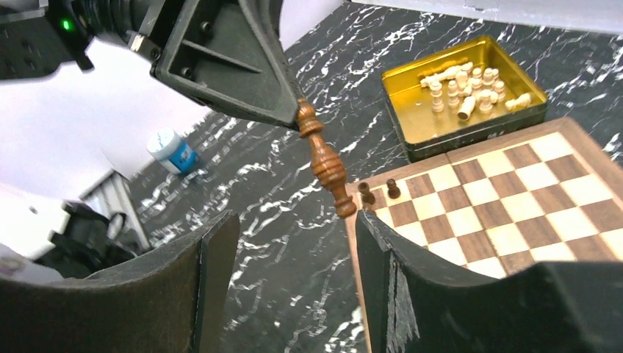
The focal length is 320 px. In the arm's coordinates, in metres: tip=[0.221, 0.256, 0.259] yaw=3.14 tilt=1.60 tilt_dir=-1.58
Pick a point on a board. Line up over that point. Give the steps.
Board: at (509, 204)
Spot straight below the gripper: (390, 345)
Error right in the image ≈ 0.152 m
Error up in the image ≈ 0.114 m
Image right, in the arm's axes = (cos(yaw), sin(yaw)) = (cos(3.14), sin(3.14)) = (-1.000, 0.002)
Image up, in the arm's axes = (-sin(yaw), cos(yaw)) = (-0.002, -1.000)
Move = error right * image right + error up * image up = 0.152 * (-1.000, 0.002) + 0.114 * (-0.002, -1.000) = (-0.152, -0.114) m
Goal = tip + move = (0.221, 0.256) + (-0.152, -0.114) = (0.069, 0.142) m
Length of the move = sqrt((-0.152)^2 + (-0.114)^2) = 0.190 m
Lined up already (within 0.02 m)? 0.190 >= 0.02, so no
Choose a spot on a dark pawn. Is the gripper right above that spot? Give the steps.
Dark pawn: at (392, 187)
Spot straight below the gripper: (390, 345)
Error right in the image ≈ 0.039 m
Error up in the image ≈ 0.158 m
Image right, in the arm's axes = (cos(yaw), sin(yaw)) = (cos(3.14), sin(3.14)) = (-1.000, 0.002)
Image up, in the arm's axes = (-sin(yaw), cos(yaw)) = (-0.002, -1.000)
Move = error right * image right + error up * image up = 0.039 * (-1.000, 0.002) + 0.158 * (-0.002, -1.000) = (-0.039, -0.158) m
Goal = tip + move = (0.221, 0.256) + (-0.039, -0.158) = (0.182, 0.098) m
Length of the move = sqrt((-0.039)^2 + (-0.158)^2) = 0.163 m
Lined up (within 0.02 m)? 0.163 >= 0.02, so no
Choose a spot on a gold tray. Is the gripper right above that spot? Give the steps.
Gold tray: at (425, 125)
Spot straight below the gripper: (390, 345)
Error right in the image ≈ 0.105 m
Error up in the image ≈ 0.285 m
Image right, in the arm's axes = (cos(yaw), sin(yaw)) = (cos(3.14), sin(3.14)) = (-1.000, 0.002)
Image up, in the arm's axes = (-sin(yaw), cos(yaw)) = (-0.002, -1.000)
Move = error right * image right + error up * image up = 0.105 * (-1.000, 0.002) + 0.285 * (-0.002, -1.000) = (-0.106, -0.285) m
Goal = tip + move = (0.221, 0.256) + (-0.106, -0.285) = (0.115, -0.029) m
Length of the move = sqrt((-0.106)^2 + (-0.285)^2) = 0.304 m
Lined up (within 0.02 m)? 0.304 >= 0.02, so no
